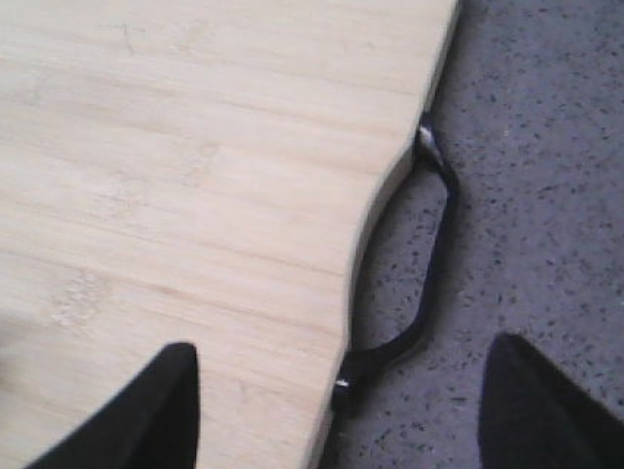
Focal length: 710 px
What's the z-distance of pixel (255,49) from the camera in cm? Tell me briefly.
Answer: Pixel (255,49) sits about 28.3cm away.
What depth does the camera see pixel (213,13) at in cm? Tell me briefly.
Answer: 29.7cm.
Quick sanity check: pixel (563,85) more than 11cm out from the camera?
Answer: Yes.
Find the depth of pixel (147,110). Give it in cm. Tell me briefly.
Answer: The camera is 27.0cm from pixel (147,110).
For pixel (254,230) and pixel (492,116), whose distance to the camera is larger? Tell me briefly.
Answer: Pixel (492,116), by depth.
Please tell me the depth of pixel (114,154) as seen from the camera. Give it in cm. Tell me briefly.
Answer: I'd say 25.9cm.
